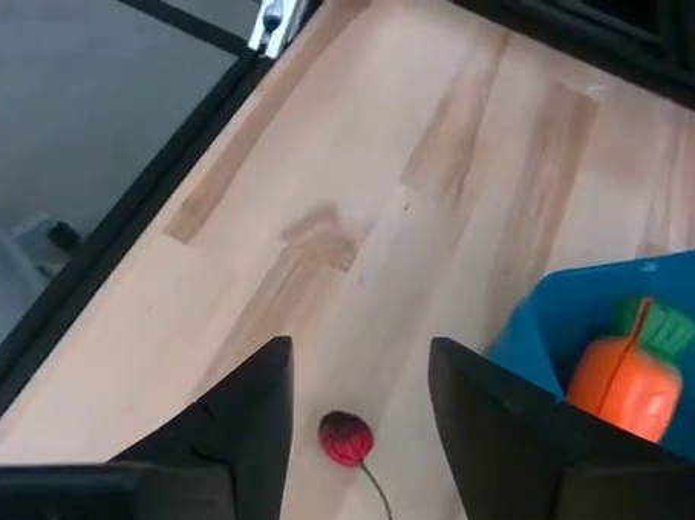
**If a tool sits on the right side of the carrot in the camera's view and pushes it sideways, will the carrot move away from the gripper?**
no

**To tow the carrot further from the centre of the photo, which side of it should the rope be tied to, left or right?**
right

